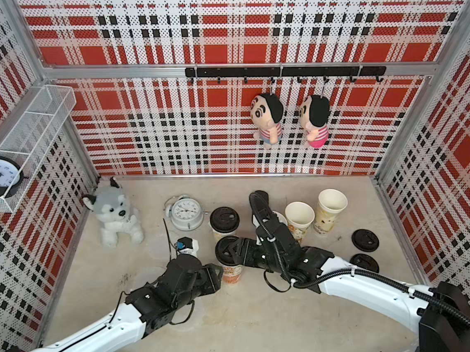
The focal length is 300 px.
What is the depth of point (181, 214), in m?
1.067
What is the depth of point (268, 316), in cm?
88.0
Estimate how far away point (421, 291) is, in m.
0.464
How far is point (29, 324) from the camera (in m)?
0.861
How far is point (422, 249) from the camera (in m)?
1.029
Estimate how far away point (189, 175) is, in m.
1.311
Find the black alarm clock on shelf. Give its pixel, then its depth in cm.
(1, 177), 65.6 cm
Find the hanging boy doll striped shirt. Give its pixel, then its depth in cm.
(268, 110), 92.6 cm
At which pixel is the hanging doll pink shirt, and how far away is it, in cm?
(314, 116), 95.9 cm
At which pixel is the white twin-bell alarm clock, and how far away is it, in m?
(184, 213), 1.071 m
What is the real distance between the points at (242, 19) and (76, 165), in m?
0.786
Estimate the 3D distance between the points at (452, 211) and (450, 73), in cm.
41.0
